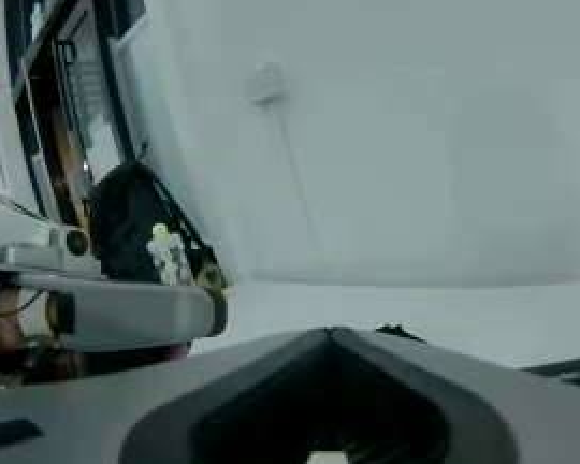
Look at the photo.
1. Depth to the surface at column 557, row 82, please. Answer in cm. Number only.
38.5
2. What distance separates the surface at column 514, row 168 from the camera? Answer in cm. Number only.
48.0
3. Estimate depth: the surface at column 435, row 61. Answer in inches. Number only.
19.4
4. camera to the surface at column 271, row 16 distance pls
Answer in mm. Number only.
651
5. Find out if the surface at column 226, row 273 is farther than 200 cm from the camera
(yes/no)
no
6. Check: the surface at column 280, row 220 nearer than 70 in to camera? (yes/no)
yes
